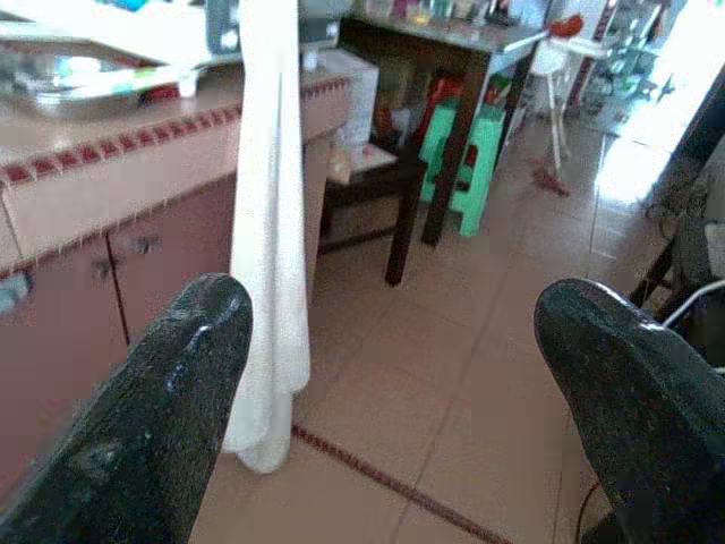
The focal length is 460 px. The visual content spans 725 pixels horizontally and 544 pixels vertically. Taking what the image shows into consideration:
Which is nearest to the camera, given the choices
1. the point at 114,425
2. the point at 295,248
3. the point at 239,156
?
the point at 114,425

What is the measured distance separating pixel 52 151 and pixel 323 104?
387 mm

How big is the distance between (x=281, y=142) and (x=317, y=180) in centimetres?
24.3

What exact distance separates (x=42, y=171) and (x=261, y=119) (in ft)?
0.75

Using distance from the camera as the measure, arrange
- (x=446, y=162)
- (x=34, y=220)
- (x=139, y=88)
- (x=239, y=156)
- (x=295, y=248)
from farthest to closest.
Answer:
(x=446, y=162), (x=295, y=248), (x=239, y=156), (x=139, y=88), (x=34, y=220)

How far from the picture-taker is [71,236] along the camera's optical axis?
394mm

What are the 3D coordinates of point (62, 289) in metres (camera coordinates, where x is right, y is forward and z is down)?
(-0.297, 0.452, 0.017)

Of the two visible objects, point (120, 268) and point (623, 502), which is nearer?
point (623, 502)

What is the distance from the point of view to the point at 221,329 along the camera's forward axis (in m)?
0.08

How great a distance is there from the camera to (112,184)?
41.0cm

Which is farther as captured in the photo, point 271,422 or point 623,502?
point 271,422

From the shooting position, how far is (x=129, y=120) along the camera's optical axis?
1.454ft

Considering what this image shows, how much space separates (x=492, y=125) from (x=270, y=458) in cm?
118.0

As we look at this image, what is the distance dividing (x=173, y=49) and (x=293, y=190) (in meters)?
0.21

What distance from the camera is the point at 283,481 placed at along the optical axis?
2.868 ft

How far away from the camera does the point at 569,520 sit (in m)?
0.90

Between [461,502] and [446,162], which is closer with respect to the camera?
[461,502]

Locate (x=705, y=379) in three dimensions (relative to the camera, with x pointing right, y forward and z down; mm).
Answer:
(48, 64, 15)

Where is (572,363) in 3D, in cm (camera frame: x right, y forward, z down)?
(4.0, 8.8, 1.7)

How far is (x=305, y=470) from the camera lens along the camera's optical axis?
0.90 m

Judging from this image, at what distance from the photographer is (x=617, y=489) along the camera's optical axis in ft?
0.25

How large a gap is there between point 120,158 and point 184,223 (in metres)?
0.16

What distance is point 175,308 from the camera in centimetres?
8.1
